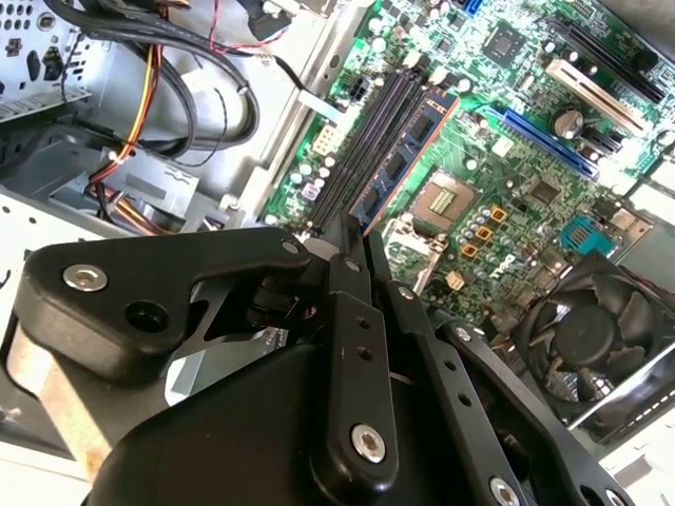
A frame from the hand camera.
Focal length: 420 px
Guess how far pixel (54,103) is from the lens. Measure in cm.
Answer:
Approximately 24.7 centimetres.
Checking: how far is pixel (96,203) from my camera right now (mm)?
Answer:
Approximately 280 millimetres.
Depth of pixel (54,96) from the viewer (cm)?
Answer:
Approximately 25.3 centimetres.
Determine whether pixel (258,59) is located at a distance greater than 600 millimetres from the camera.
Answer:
Nope.
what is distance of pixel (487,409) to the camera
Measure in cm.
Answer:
Approximately 10.1 centimetres.
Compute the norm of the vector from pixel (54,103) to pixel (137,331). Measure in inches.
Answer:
Approximately 9.8 inches.
